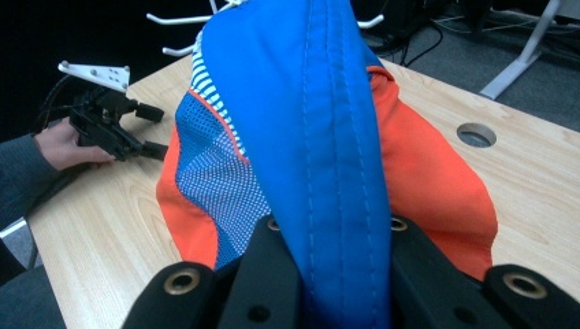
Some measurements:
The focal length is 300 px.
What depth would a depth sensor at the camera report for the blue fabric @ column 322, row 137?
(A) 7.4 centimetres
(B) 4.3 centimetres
(A)
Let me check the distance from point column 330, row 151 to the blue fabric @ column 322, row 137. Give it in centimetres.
0.4 centimetres
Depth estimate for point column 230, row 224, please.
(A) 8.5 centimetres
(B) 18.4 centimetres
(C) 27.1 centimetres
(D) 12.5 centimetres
(D)
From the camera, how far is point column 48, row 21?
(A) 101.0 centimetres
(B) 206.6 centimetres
(A)
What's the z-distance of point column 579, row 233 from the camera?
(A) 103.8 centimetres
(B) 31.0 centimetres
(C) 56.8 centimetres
(B)
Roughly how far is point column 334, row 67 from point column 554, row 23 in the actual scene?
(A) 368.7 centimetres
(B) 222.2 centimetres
(B)
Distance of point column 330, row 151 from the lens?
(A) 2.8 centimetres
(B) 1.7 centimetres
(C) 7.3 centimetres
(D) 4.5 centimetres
(C)
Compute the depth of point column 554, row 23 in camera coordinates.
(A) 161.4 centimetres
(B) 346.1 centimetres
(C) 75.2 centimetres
(A)
